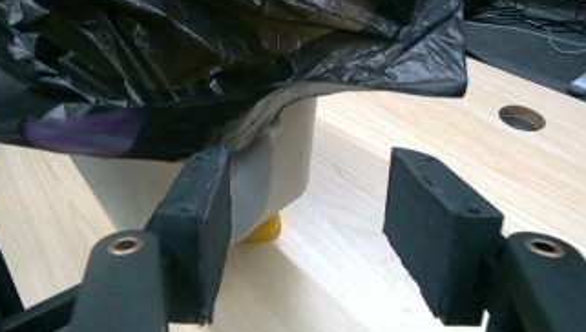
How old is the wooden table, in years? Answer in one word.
Unknown
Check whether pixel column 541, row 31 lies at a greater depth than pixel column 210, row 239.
Yes.
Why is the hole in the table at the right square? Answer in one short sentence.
The hole in the table is round, not square.
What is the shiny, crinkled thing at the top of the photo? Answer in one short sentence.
It looks like a black plastic bag.
